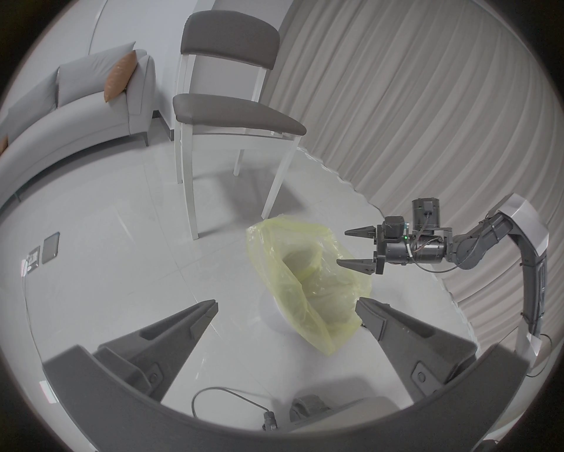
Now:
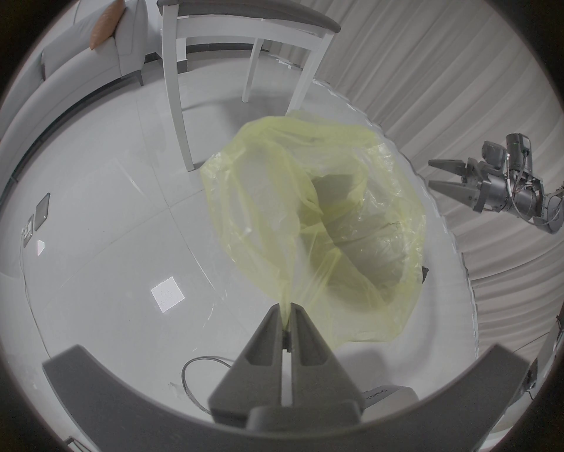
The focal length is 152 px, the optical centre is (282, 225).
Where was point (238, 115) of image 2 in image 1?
[230, 187]
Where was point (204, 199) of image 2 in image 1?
[208, 263]
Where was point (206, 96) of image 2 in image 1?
[204, 169]
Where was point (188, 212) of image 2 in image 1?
[196, 273]
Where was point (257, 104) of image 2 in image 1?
[246, 177]
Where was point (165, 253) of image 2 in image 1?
[178, 306]
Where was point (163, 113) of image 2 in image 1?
[169, 182]
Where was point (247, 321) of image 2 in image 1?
[246, 359]
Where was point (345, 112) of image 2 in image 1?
[320, 175]
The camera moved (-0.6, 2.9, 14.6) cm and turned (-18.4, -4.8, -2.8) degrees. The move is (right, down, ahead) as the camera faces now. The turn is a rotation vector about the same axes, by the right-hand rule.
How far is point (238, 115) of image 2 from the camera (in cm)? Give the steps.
Match in image 1: (230, 187)
Lens distortion: too large to triangulate
Depth: about 56.6 cm
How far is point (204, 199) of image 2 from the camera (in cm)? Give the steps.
Match in image 1: (208, 263)
Lens distortion: too large to triangulate
Depth: about 39.7 cm
